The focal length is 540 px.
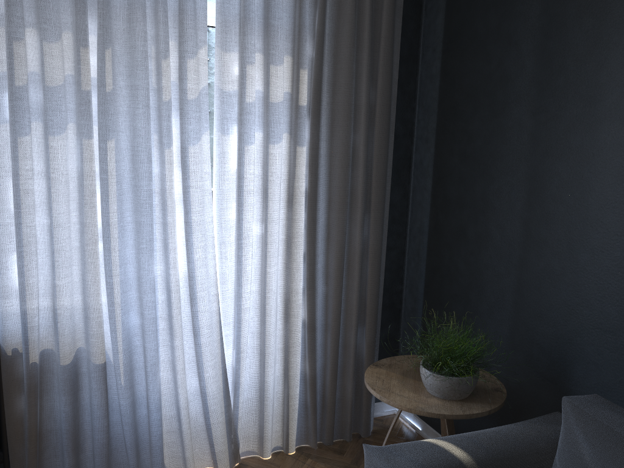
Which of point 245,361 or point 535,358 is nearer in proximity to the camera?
point 535,358

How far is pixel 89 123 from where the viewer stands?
2.16 m

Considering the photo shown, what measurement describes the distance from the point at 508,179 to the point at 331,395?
1.41 meters

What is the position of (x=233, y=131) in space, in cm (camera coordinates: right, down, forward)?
(-36, -50, 244)

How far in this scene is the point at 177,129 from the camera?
2349 millimetres

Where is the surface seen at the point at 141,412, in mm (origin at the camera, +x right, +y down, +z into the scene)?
(-783, 780, 2484)

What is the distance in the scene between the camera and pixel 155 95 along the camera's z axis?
7.44 feet

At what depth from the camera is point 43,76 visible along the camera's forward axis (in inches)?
81.8

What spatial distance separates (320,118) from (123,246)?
1.07 metres

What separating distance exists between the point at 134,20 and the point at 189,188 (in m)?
0.70

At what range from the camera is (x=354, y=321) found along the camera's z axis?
282cm

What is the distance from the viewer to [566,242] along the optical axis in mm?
2124

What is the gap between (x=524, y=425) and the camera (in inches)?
78.6

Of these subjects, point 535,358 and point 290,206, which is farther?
point 290,206

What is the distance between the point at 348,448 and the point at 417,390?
33.9 inches

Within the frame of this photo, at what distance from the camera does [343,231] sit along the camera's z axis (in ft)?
8.88

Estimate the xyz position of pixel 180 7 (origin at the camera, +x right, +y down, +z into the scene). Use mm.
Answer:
(-543, -968, 2225)

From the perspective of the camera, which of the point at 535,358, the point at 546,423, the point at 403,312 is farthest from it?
the point at 403,312

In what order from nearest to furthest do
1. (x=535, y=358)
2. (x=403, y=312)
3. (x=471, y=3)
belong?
1. (x=535, y=358)
2. (x=471, y=3)
3. (x=403, y=312)

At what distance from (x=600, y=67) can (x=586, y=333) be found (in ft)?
3.23

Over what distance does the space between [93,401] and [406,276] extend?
1.78 meters

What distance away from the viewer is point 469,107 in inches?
103

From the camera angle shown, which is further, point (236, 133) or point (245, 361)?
point (245, 361)
